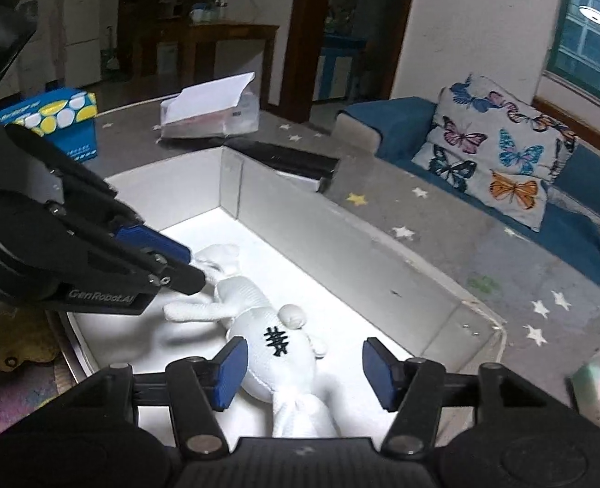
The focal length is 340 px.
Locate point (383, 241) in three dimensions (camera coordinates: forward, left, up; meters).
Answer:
(0.230, -0.057, 0.002)

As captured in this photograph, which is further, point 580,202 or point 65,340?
point 580,202

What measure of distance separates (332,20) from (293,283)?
3.718 m

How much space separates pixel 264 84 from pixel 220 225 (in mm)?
2508

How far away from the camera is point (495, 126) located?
1262 mm

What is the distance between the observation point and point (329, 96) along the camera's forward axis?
3.216m

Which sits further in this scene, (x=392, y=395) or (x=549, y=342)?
(x=549, y=342)

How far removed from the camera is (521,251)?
15.06 inches

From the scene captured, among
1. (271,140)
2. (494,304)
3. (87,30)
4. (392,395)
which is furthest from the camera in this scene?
(87,30)

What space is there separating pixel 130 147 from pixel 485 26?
72.96 inches

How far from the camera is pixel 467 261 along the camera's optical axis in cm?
34.6

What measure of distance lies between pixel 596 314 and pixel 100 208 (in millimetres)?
517

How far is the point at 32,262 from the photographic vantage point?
83 millimetres

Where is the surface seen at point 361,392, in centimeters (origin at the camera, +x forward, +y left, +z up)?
(21.0, -4.1, -9.8)

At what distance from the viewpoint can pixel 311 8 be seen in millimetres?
2054

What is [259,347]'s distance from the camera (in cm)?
17.2

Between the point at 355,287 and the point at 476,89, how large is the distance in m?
1.572

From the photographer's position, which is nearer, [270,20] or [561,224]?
[561,224]

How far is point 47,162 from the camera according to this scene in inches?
5.63

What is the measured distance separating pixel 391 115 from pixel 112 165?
3.722 ft

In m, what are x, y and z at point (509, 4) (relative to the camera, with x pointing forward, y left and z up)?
(1.211, -1.086, 1.275)

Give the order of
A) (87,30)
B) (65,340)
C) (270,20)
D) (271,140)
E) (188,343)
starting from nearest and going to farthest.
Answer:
(65,340) < (188,343) < (271,140) < (270,20) < (87,30)

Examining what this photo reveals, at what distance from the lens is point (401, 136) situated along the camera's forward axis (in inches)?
51.54
